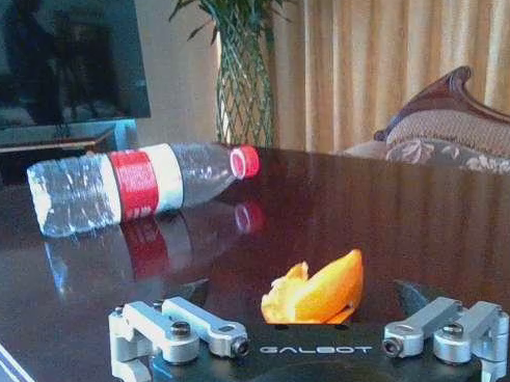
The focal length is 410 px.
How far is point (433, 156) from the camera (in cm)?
137.5
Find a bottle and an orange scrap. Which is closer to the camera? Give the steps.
Bottle: at (132, 185), depth ≈ 33.8 cm
Orange scrap: at (317, 293), depth ≈ 19.4 cm
Depths: 19.4 < 33.8
Closer to the camera: orange scrap
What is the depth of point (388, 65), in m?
2.24
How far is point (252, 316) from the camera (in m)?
0.22
